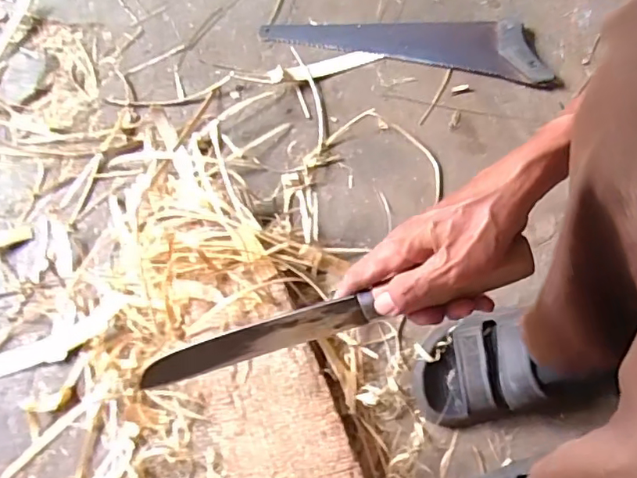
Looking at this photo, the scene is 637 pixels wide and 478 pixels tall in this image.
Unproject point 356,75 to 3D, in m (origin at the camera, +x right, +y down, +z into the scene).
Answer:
(0.058, -0.238, 0.789)

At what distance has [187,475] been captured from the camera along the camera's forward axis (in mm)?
642

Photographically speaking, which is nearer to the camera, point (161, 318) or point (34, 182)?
point (161, 318)

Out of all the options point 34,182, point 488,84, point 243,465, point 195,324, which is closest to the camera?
point 243,465

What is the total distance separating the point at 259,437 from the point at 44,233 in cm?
41.8

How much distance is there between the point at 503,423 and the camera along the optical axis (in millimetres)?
577

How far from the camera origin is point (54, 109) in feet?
2.898

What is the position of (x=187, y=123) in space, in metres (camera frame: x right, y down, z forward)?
(-0.176, -0.164, 0.811)

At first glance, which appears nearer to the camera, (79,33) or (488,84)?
(488,84)

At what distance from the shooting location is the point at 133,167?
2.633 feet

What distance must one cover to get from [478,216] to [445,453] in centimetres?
34.4

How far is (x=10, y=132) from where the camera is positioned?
0.883m

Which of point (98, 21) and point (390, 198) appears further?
point (98, 21)

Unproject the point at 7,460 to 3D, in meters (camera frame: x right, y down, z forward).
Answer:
(-0.336, 0.244, 0.708)

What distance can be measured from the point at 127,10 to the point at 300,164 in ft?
1.362

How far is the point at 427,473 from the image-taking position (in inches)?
22.80

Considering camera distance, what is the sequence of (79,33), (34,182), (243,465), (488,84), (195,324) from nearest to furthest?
(243,465) < (195,324) < (488,84) < (34,182) < (79,33)

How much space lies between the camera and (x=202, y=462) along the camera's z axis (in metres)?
0.643

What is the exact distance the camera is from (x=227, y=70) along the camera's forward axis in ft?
2.512

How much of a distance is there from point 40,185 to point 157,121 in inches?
6.93

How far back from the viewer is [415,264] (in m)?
0.368

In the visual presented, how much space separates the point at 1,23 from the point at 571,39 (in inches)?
34.97

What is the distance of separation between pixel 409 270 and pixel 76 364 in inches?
19.69
